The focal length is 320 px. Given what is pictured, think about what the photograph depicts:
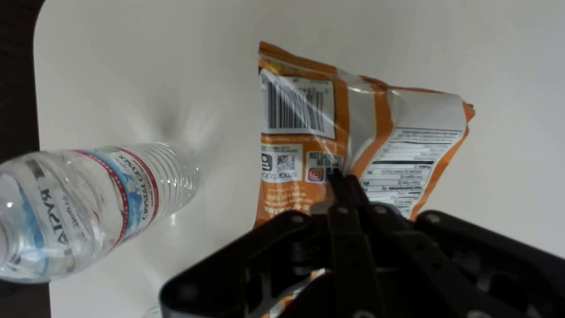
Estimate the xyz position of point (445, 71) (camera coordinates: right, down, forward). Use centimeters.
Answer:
(14.1, -7.9, 28.4)

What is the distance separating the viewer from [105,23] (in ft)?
0.977

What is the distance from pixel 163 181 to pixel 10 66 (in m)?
0.669

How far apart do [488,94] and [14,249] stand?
0.335m

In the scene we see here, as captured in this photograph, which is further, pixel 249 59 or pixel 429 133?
pixel 249 59

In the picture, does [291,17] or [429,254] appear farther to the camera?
[291,17]

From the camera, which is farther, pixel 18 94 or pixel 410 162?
pixel 18 94

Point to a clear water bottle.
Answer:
(132, 190)

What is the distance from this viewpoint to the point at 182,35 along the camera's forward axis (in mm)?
295

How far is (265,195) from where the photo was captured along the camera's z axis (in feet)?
0.548

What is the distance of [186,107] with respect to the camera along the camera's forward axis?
0.300m

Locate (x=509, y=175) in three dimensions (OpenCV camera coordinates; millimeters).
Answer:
(199, 12, 288)

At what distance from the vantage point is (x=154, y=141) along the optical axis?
0.999 feet

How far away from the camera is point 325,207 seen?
6.12 inches

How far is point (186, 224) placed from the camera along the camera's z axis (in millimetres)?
311

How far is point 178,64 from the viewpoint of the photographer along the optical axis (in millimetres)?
297

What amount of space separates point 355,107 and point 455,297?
0.097 meters

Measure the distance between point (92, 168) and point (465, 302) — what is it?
161 millimetres
